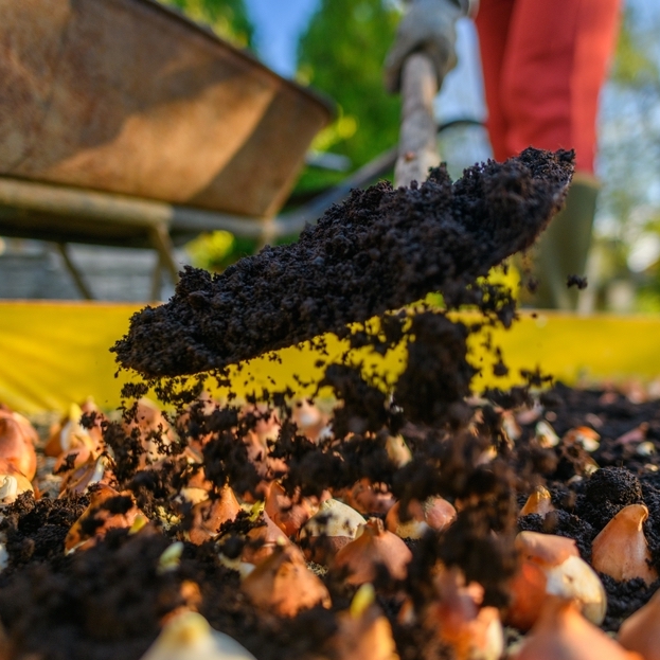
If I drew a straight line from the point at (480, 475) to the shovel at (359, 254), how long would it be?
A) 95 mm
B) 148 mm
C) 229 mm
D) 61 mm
B) 148 mm

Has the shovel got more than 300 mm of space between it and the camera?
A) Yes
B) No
A) Yes

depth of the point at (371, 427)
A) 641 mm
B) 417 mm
B) 417 mm

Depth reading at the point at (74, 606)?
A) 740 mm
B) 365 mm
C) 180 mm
B) 365 mm

